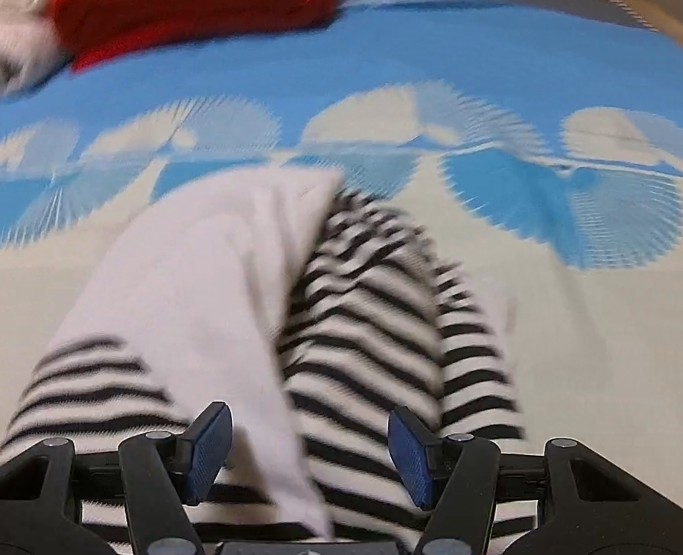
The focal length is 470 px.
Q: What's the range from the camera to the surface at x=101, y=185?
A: 48.5 cm
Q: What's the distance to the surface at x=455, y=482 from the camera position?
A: 7.5 cm
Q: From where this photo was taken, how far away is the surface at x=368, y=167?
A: 45.2 cm
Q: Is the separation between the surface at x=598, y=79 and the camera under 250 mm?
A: nope
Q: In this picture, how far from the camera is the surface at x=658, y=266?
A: 33.4 cm
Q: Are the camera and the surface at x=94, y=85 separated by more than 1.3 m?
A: nope
